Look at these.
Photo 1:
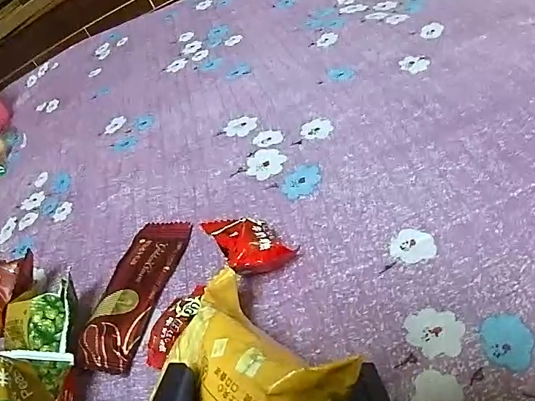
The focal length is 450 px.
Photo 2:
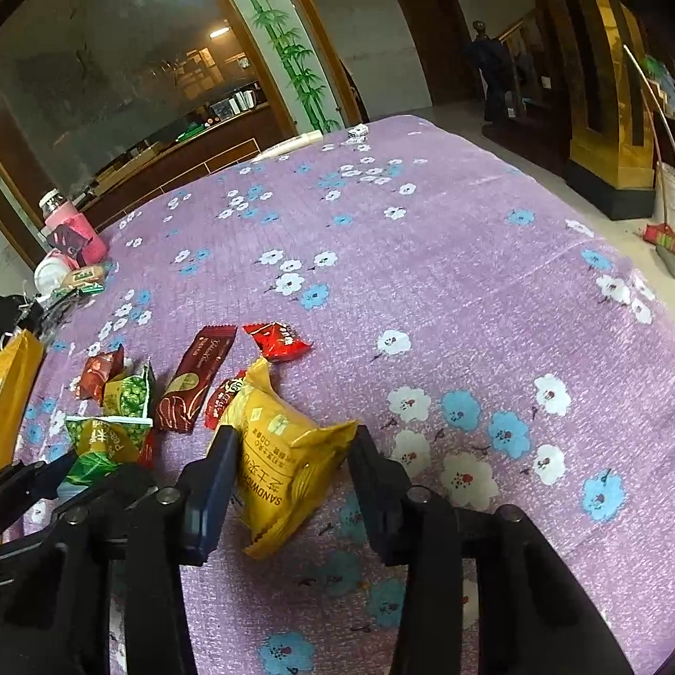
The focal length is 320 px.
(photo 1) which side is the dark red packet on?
Left.

